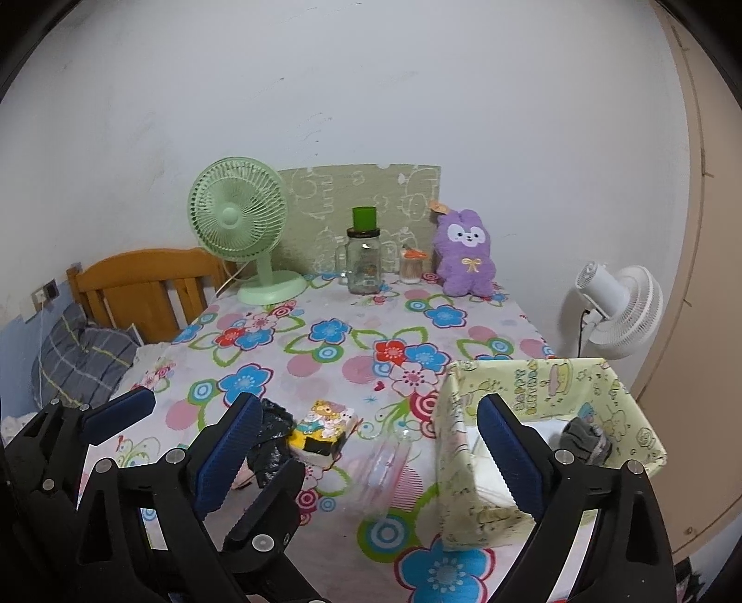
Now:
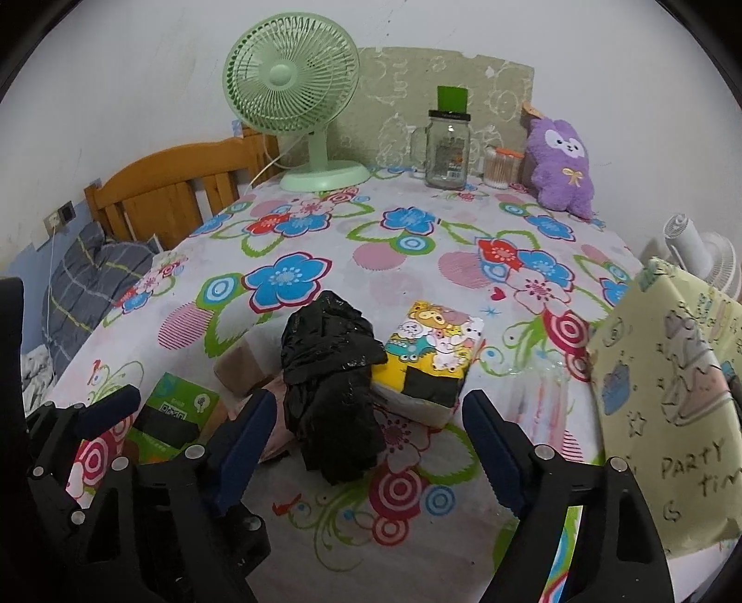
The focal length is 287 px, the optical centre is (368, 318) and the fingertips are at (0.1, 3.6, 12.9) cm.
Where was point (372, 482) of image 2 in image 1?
[291, 495]
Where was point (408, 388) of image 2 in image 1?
[306, 447]
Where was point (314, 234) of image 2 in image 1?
[262, 348]
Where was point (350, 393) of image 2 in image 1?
[276, 451]
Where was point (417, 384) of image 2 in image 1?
[311, 446]
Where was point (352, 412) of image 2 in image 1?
[277, 459]
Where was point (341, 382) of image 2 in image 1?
[271, 445]
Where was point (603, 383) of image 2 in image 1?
[438, 439]
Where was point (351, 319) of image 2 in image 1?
[278, 414]
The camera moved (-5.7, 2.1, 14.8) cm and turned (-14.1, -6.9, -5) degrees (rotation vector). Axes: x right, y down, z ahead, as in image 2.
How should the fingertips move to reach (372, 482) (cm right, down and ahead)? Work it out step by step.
In image 1: (291, 495)
Lens distortion: too large to triangulate
Depth by eye ≈ 12.8 cm
Right of the camera ≈ 0.2 cm
Down from the camera ≈ 8.3 cm
Offset = (right, down, depth) − fingertips = (0.2, 8.3, 12.8) − (0.1, 3.6, 12.9) = (0.1, 4.7, -0.1) cm
Between the fingers? no
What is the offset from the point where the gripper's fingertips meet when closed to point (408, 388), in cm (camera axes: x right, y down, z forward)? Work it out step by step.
In image 1: (306, 447)
Lens distortion: too large to triangulate
Depth by eye ≈ 14.1 cm
Right of the camera = (x − centre x) × depth / focal length = (408 − 368) × 14.1 / 287 = 2.0 cm
Down from the camera = (y − centre y) × depth / focal length = (388 − 318) × 14.1 / 287 = 3.4 cm
Offset = (right, down, depth) − fingertips = (2.0, 3.4, 14.1) − (0.1, 3.6, 12.9) = (1.9, -0.2, 1.2) cm
Between the fingers? maybe
